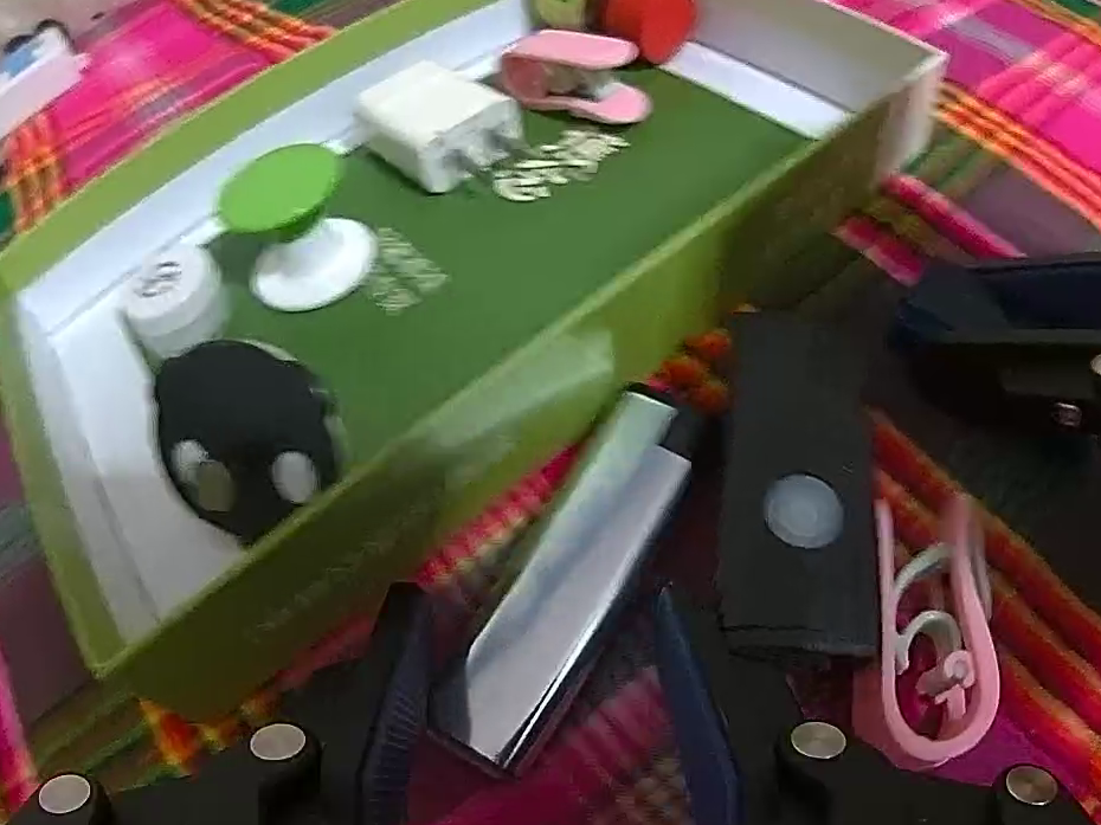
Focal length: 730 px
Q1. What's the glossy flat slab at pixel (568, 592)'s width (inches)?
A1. 0.8

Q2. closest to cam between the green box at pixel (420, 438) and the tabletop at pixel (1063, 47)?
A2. green box

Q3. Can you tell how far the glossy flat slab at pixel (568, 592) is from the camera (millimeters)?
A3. 120

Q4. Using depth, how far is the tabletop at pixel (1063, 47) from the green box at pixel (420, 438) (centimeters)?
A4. 31.4

